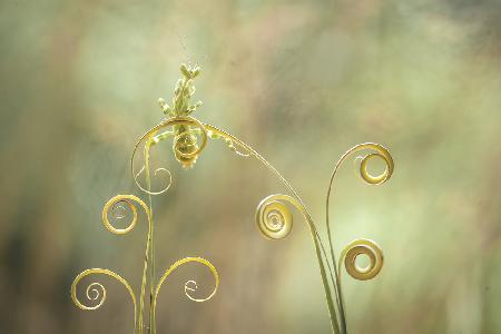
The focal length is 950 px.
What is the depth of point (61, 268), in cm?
21.6
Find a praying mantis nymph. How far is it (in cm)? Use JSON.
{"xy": [184, 110], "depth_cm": 16.6}
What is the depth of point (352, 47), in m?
0.219
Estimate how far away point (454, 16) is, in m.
0.212
